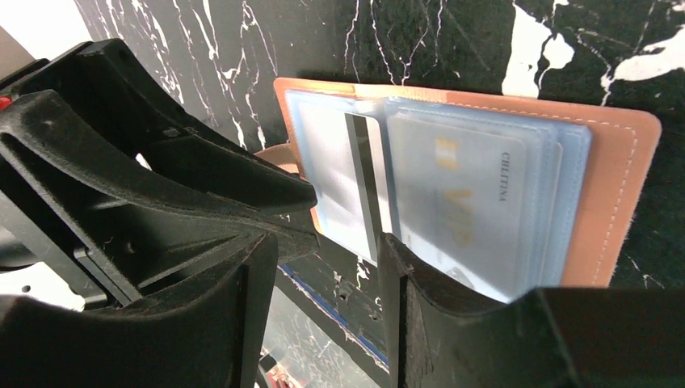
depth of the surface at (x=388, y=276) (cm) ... 11.0
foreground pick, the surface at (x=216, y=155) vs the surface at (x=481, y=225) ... surface at (x=481, y=225)
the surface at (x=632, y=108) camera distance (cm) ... 8.8
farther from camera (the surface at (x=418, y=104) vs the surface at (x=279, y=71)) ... surface at (x=279, y=71)
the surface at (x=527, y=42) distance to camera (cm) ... 9.8
